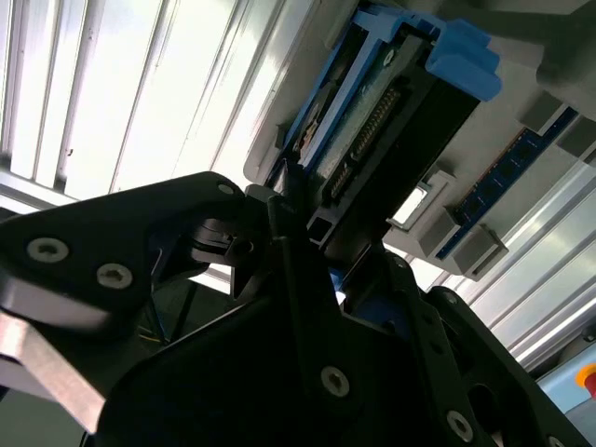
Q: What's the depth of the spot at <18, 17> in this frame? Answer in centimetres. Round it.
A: Estimated at 23 cm.
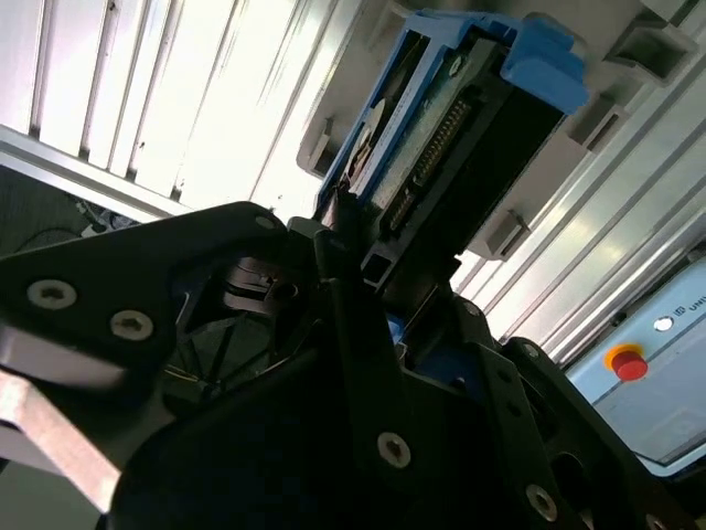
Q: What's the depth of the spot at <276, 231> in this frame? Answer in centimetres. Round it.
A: Estimated at 11 cm.
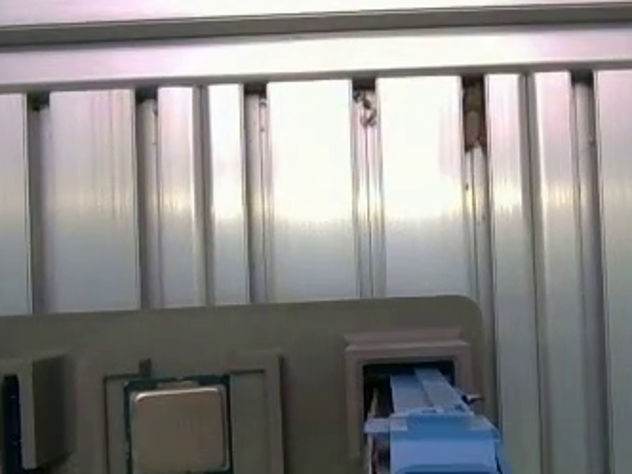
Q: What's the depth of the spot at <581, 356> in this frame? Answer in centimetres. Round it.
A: Estimated at 27 cm.
